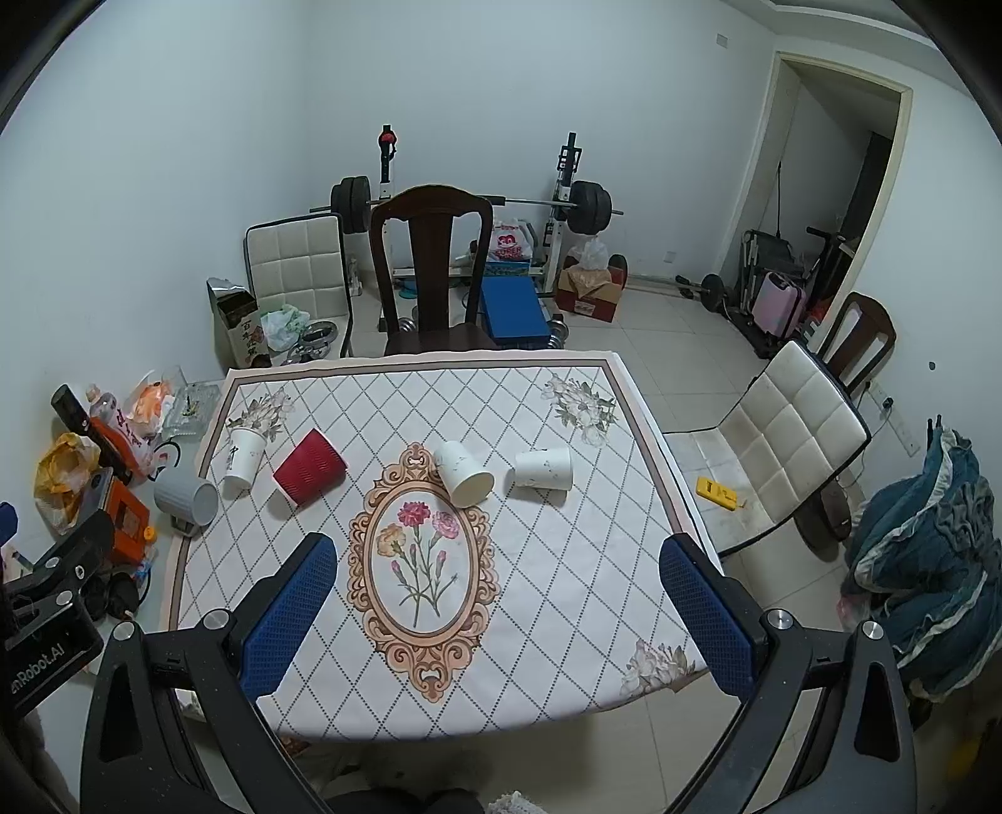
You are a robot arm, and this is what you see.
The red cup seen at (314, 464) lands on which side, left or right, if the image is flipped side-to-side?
Right
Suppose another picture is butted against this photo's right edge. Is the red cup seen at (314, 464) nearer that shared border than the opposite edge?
No
